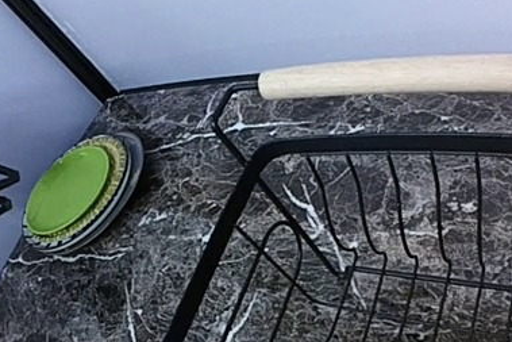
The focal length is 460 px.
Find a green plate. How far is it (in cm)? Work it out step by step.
Pixel: (72, 184)
Opposite edges: (31, 230), (103, 150)
Apparent size = sqrt((103 - 31)^2 + (230 - 150)^2) = 108 px
Physical size ≈ 14.9 cm
Distance = focal length * physical size / apparent size = 460 * 14.9 / 108 = 63.5 cm
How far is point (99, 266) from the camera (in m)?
0.567
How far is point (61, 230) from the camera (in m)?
0.569
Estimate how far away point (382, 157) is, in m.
0.436
